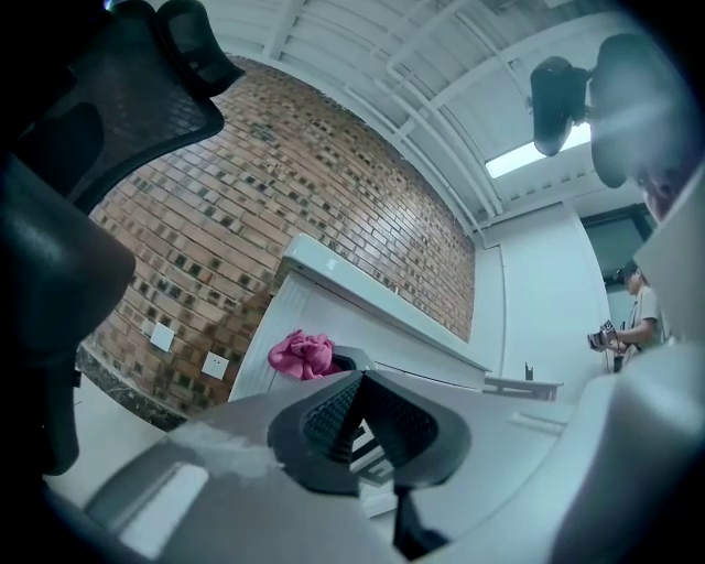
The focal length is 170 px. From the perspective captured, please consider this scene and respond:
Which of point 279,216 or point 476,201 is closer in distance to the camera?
point 279,216

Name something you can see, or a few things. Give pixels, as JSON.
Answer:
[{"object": "ceiling strip light", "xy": [511, 162]}]

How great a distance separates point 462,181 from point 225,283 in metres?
2.516

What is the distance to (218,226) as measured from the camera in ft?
1.840

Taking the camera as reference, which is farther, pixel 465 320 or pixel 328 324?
pixel 465 320

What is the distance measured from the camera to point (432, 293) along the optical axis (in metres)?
1.255

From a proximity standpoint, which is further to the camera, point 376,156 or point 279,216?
point 376,156

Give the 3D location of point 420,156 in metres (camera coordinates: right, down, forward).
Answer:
(0.664, -1.361, 1.441)

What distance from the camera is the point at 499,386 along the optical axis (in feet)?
2.513

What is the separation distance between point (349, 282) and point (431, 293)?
3.734 feet

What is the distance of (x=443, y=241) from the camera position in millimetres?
1498

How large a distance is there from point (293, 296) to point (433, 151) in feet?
7.272

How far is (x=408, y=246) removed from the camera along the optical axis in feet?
3.861

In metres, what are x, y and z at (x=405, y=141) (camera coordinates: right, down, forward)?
(0.501, -1.490, 1.366)

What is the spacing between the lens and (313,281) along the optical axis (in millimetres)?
289

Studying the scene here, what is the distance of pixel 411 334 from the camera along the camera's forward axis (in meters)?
0.397

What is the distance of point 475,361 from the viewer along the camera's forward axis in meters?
0.527

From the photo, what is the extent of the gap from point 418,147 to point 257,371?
7.585ft
